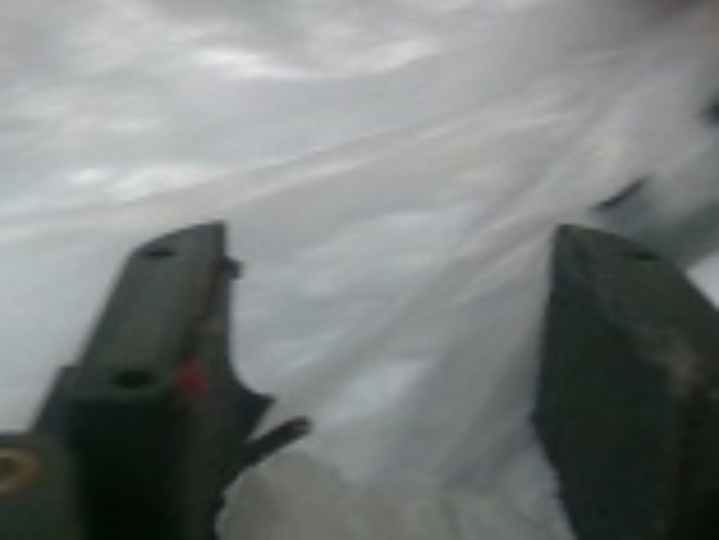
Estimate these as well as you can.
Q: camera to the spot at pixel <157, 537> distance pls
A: Approximately 7.7 cm.
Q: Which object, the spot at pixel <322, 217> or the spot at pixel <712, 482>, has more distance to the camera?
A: The spot at pixel <322, 217>, I'd say.
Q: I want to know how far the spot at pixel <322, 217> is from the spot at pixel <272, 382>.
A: Roughly 2.0 cm.
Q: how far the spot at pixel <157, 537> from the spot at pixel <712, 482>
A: Estimated: 4.3 cm.
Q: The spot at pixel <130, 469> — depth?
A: 7.5 cm.
